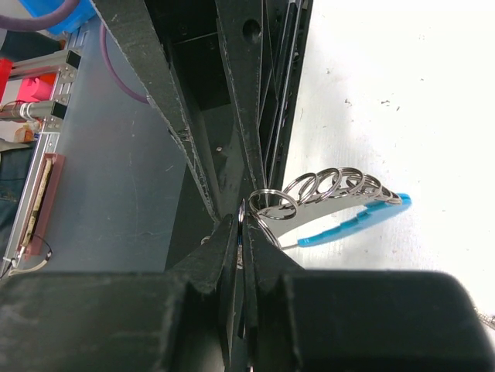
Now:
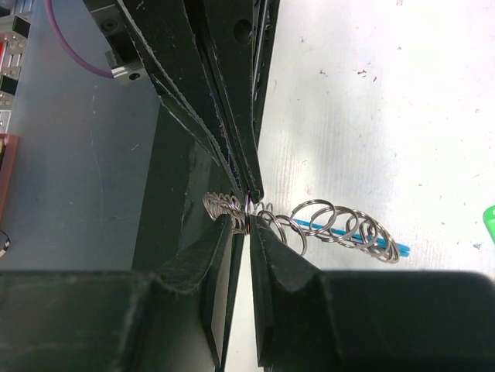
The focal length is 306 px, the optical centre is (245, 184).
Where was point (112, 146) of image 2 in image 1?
[148, 167]
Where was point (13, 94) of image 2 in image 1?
[62, 118]
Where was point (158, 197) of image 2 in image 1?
[189, 215]
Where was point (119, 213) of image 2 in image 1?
[152, 229]
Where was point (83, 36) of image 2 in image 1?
[126, 66]
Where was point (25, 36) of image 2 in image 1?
[76, 67]
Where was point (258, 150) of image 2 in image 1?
[285, 174]
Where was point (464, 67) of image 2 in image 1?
[487, 97]
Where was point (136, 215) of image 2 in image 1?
[168, 231]
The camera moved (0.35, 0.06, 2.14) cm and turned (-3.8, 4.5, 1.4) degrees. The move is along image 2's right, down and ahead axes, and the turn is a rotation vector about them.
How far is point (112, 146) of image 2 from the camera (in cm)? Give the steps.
In image 1: (148, 167)
Lens distortion: small
With the camera's turn undone = (148, 167) rotated by (3.8, -4.5, -1.4) degrees = (120, 149)
Disparity in x = 120 - 112 = 8 px, too small to triangulate
Depth by eye ≈ 46.0 cm
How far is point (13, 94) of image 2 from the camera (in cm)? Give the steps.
In image 1: (62, 118)
Lens distortion: small
With the camera's turn undone = (62, 118) rotated by (3.8, -4.5, -1.4) degrees = (22, 97)
Disparity in x = 22 - 13 = 9 px, too small to triangulate
Depth by eye ≈ 58.7 cm
